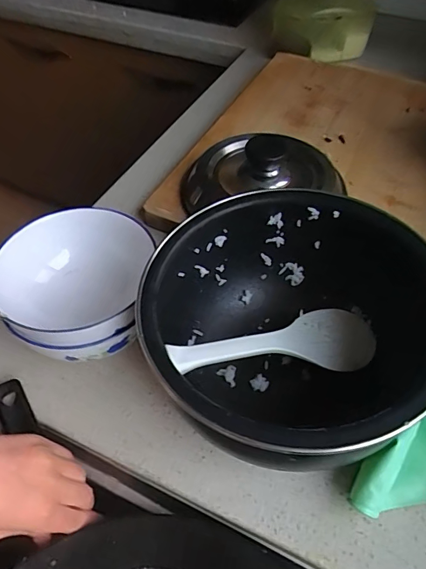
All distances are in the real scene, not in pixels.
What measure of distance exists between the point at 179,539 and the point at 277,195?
0.306 m

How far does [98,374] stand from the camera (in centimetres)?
40.7

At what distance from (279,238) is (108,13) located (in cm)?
88.7

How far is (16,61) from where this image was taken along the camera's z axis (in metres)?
1.286

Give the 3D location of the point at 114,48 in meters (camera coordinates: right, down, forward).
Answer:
(-0.233, -0.558, 1.008)

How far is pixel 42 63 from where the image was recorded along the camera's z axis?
1.229 m

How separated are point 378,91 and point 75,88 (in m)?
0.893

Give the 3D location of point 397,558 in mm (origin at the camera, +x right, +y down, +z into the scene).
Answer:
(139, 207, 322)

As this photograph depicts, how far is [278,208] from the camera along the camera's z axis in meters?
0.391

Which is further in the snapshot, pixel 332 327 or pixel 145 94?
pixel 145 94

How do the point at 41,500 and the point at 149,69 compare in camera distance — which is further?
the point at 149,69

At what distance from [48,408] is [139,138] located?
102.8cm

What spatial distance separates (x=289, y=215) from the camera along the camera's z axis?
1.308 ft

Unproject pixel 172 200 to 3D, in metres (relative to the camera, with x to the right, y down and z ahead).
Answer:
(-0.050, -0.105, 0.529)

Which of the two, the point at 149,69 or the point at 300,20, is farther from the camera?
the point at 149,69

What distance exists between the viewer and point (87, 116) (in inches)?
51.64

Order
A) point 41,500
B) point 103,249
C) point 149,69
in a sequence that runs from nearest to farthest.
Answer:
point 41,500 < point 103,249 < point 149,69

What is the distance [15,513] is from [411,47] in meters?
0.957

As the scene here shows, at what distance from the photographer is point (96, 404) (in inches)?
15.47

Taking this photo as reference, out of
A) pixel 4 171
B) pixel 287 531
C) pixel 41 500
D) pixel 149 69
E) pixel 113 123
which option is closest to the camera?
pixel 41 500

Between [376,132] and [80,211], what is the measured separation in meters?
0.458

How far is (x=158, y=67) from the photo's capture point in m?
0.981

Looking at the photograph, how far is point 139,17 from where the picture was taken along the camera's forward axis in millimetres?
959
